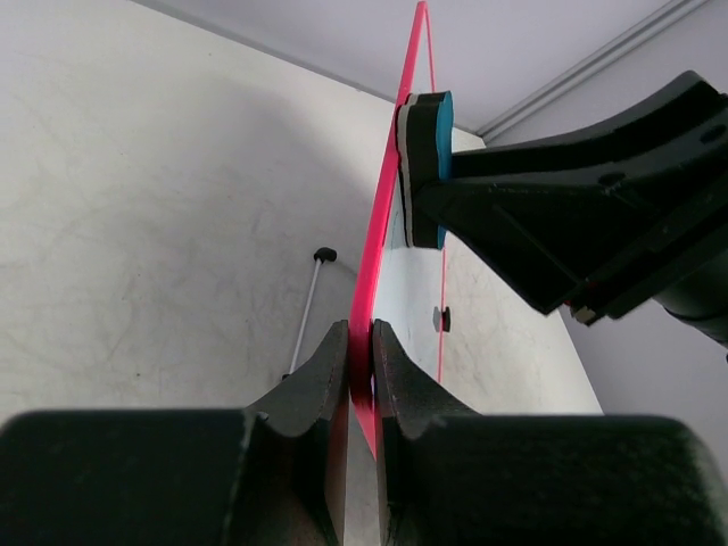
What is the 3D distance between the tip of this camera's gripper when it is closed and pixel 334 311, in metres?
0.26

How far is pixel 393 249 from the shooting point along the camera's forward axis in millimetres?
187

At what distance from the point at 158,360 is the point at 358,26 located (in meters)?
0.45

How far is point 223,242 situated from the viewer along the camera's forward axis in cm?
34.5

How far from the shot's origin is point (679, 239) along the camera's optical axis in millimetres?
174

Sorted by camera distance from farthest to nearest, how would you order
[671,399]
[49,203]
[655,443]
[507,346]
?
1. [671,399]
2. [507,346]
3. [49,203]
4. [655,443]

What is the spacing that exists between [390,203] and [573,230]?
8.1 cm

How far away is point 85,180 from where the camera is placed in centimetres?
28.4

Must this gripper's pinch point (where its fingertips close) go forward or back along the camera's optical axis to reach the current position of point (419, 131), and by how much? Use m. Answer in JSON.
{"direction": "forward", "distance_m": 0.045}

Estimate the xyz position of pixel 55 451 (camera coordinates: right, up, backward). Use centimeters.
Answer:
(-2.3, -1.2, -3.2)

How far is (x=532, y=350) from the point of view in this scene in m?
0.70

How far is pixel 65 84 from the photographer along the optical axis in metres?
0.30

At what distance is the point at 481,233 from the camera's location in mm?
211

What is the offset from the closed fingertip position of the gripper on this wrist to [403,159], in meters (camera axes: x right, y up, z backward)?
(0.019, 0.072, -0.054)

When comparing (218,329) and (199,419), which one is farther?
(218,329)

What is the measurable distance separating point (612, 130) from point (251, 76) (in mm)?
370

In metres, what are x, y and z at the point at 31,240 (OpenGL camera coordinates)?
(-0.188, 0.022, -0.248)

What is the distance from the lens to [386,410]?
0.08 metres

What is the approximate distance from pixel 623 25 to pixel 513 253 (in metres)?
0.81

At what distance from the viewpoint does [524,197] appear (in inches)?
7.54

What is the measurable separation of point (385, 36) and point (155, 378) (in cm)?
49.3

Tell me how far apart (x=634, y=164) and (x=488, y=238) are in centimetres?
6.6

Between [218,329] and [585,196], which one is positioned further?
[218,329]

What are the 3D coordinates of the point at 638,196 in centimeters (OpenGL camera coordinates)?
(10.5, 3.2, -17.0)

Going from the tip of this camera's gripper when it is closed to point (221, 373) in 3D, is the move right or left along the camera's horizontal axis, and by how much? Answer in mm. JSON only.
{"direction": "left", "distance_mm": 96}

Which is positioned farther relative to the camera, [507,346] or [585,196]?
[507,346]

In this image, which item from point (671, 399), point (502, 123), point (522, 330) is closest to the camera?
point (522, 330)
